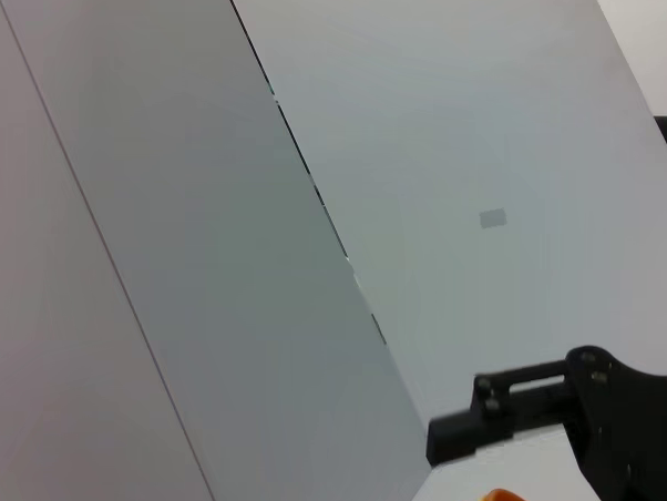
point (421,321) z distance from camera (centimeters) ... 91.9
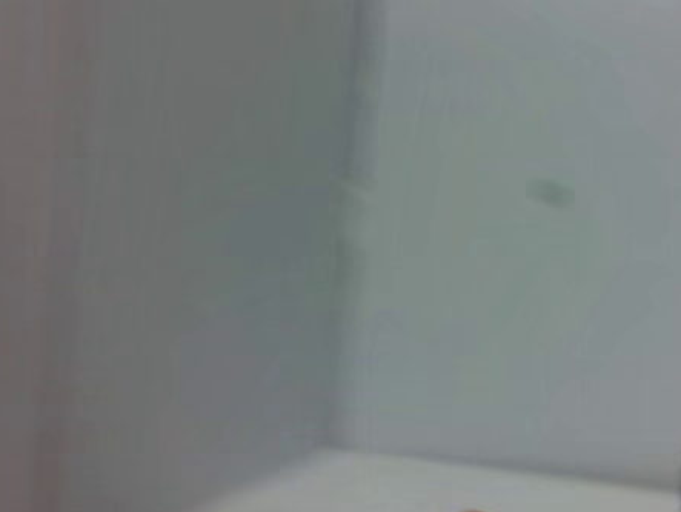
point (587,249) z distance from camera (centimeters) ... 87.8
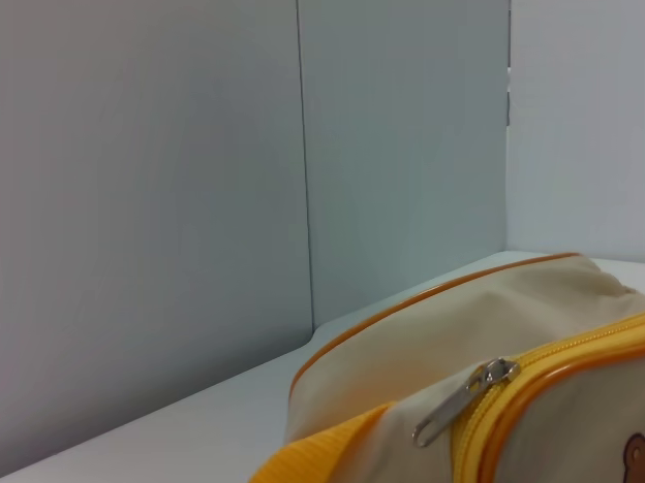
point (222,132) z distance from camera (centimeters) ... 49.8
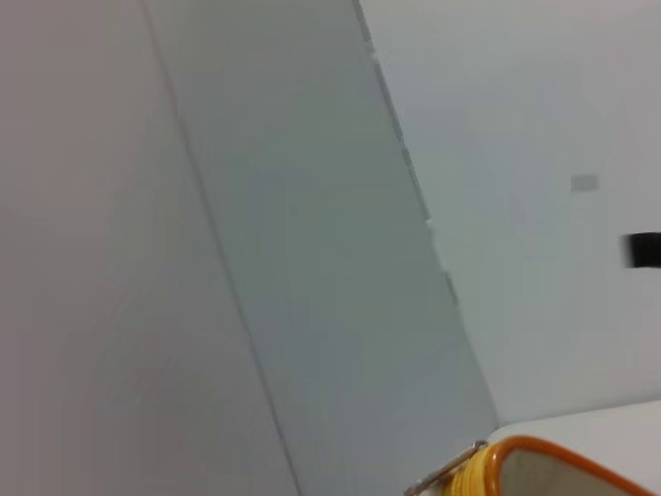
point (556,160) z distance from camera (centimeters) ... 85.5
